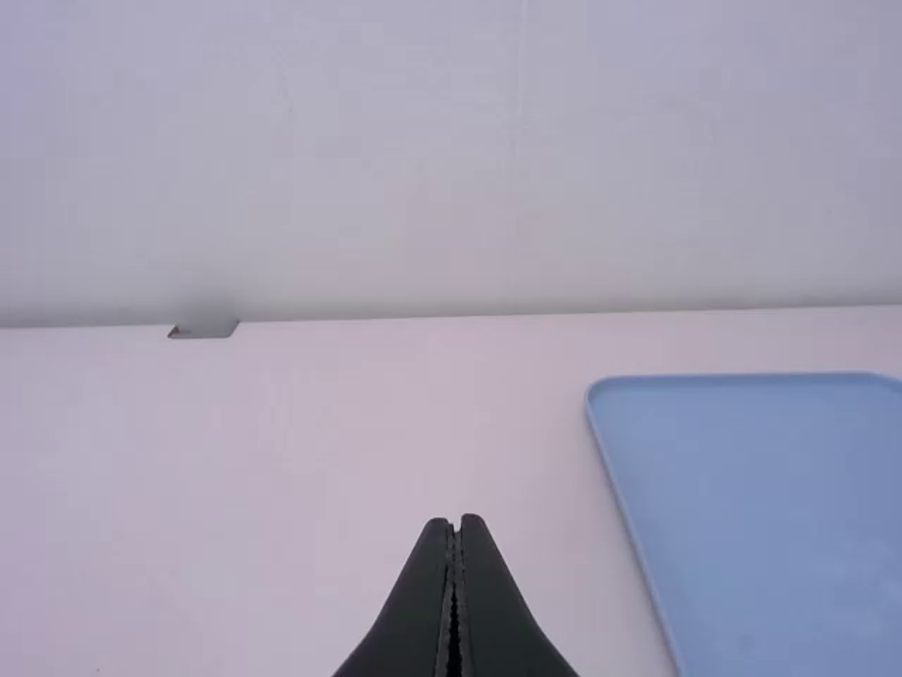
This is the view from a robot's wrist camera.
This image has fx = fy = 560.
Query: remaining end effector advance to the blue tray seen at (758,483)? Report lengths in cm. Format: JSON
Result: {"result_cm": 22.1}
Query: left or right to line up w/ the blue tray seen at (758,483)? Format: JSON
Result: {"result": "right"}
